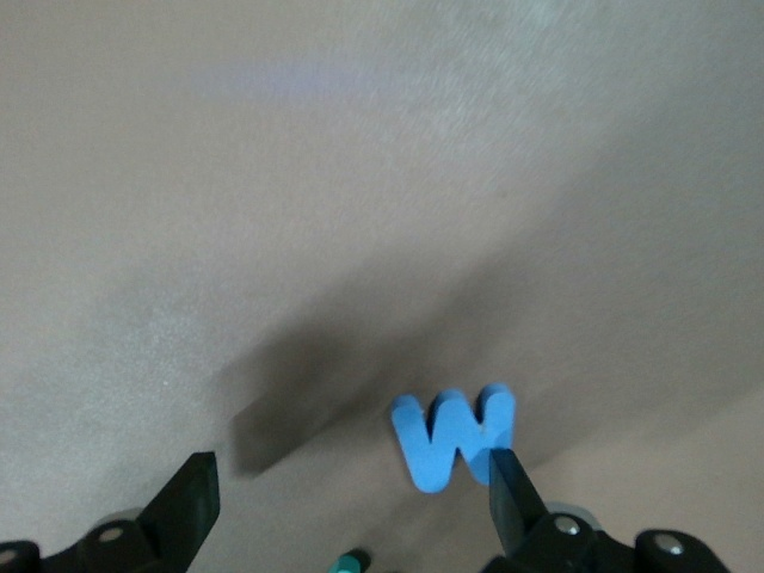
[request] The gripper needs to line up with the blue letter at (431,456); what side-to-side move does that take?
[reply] Right: 1.0 inches.
